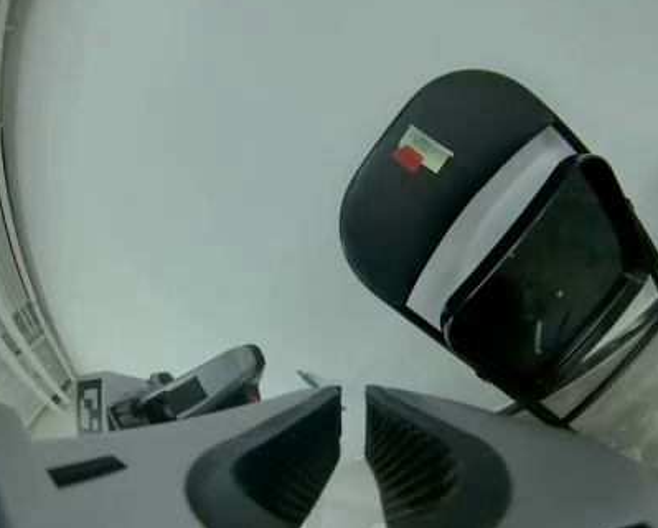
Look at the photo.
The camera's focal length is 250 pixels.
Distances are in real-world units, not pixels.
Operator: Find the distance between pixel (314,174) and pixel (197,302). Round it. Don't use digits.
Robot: Fifty-eight centimetres
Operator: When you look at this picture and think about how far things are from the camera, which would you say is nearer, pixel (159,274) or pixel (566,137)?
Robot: Pixel (566,137)
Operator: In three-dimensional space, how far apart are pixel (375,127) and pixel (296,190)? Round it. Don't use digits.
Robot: Twenty-one centimetres
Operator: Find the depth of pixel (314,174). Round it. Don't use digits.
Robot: Fifty centimetres
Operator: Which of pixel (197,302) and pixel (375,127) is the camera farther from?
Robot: Pixel (197,302)
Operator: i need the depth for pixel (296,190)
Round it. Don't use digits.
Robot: Fifty-two centimetres
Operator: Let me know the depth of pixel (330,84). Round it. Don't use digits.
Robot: Forty-one centimetres
